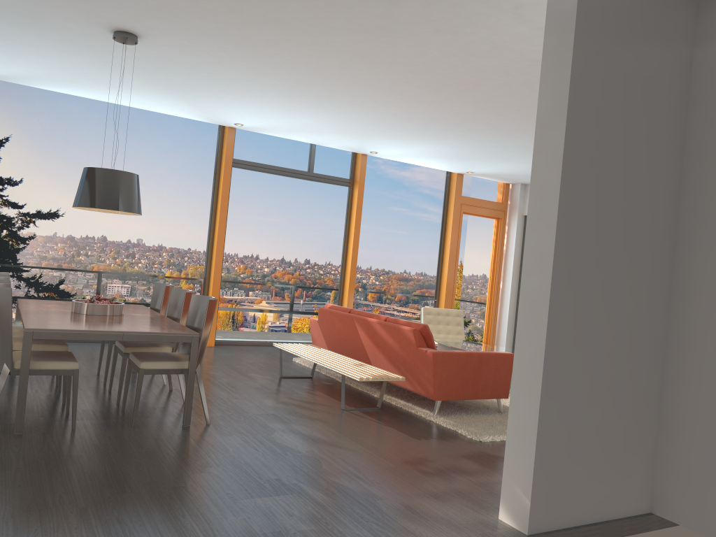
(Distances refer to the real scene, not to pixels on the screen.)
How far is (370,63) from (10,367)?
12.3ft

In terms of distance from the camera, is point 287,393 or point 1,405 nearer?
point 1,405

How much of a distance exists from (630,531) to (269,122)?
6.45m

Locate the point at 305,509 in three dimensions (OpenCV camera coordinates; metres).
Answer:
(-0.28, 1.32, 3.34)

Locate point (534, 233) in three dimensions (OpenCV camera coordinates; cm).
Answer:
(97, -16, 342)

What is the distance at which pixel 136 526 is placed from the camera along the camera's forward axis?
2.94 metres

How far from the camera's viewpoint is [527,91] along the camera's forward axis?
5.92 m

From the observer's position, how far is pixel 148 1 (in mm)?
4611

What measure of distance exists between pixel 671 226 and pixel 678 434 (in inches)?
49.0

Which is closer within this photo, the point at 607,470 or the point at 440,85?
the point at 607,470

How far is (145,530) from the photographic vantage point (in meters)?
2.91

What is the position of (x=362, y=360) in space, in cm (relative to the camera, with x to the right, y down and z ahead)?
(5, 106, 673)

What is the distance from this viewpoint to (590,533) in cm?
348

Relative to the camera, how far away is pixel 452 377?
5.71 metres

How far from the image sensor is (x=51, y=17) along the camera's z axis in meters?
5.14

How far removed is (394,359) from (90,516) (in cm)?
358

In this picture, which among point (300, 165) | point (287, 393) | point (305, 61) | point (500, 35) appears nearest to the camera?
point (500, 35)

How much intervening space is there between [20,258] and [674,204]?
735 cm

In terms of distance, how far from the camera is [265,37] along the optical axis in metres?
5.13

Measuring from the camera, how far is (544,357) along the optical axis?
3.28 m

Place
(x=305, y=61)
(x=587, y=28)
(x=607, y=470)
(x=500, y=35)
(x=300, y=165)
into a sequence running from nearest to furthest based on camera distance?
(x=587, y=28) < (x=607, y=470) < (x=500, y=35) < (x=305, y=61) < (x=300, y=165)

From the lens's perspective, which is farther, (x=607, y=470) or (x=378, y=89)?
(x=378, y=89)

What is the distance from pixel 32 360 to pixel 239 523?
2.09 m
